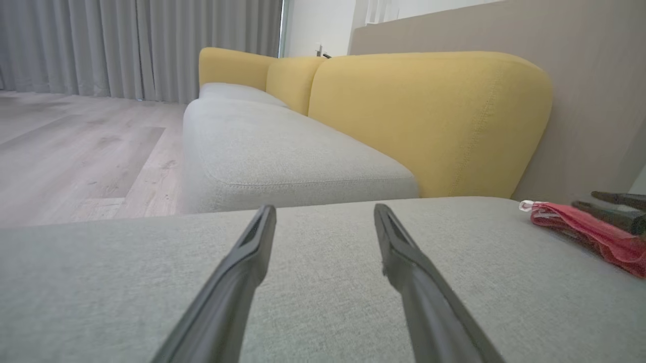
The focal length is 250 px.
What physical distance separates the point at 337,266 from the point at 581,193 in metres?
0.817

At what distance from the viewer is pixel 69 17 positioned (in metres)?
2.333

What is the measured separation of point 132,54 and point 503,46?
3483 mm

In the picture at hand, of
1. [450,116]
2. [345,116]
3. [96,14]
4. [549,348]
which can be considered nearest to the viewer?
[549,348]

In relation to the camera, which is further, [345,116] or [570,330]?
[345,116]

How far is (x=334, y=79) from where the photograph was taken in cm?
123.6

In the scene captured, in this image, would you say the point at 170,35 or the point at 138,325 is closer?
the point at 138,325

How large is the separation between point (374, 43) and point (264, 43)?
89.05 inches

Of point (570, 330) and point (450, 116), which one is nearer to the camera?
point (570, 330)

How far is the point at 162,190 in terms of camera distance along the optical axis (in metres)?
1.043

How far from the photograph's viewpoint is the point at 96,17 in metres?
2.413

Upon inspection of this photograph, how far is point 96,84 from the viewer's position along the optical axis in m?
2.636

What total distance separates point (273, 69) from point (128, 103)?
1.648 m

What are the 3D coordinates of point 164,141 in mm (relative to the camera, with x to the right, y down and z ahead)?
(-1052, -342, 1615)

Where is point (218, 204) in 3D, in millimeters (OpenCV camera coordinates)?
(-187, 22, 441)

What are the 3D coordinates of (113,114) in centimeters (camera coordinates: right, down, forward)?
(-180.3, -67.4, 205.4)

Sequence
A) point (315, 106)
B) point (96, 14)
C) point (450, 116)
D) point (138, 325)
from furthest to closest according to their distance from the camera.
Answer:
point (96, 14) → point (315, 106) → point (450, 116) → point (138, 325)

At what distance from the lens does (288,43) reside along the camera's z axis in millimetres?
2891

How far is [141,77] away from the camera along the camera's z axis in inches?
109.91

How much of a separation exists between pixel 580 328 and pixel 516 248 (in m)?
0.117

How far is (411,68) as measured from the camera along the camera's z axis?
786 mm

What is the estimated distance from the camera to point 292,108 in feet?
5.684

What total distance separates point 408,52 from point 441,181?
33.97 inches
